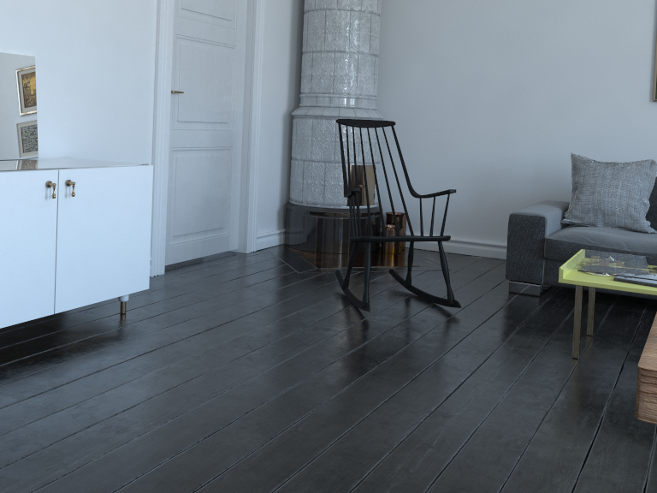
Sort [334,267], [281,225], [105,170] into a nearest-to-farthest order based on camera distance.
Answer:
[105,170] < [334,267] < [281,225]

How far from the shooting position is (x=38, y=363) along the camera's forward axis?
300 centimetres

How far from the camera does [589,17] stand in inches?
206

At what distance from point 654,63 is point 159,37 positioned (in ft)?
10.9

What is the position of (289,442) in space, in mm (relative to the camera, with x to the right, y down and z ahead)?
(-119, 591, 2390)

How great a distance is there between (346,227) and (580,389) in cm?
289

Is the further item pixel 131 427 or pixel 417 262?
pixel 417 262

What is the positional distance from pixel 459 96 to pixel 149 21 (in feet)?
8.29

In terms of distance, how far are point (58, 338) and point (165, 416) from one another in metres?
1.01

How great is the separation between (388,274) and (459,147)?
1.38 meters

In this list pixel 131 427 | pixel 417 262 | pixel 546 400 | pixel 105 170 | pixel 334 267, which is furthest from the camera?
pixel 417 262

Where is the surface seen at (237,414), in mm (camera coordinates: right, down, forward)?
(-302, 550, 2587)

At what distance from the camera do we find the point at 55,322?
356cm

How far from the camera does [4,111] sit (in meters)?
3.48

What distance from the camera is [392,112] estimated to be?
6.01 meters

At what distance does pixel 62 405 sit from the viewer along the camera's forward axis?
2.60 metres

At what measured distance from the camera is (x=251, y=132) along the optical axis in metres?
5.38

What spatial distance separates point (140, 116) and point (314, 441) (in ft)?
8.51

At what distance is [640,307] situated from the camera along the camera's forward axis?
4.38m

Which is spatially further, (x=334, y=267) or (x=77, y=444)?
(x=334, y=267)

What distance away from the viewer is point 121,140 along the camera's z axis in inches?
167

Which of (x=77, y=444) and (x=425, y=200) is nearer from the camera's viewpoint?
(x=77, y=444)

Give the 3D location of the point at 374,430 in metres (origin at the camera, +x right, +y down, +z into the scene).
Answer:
(0.15, 0.58, 2.51)
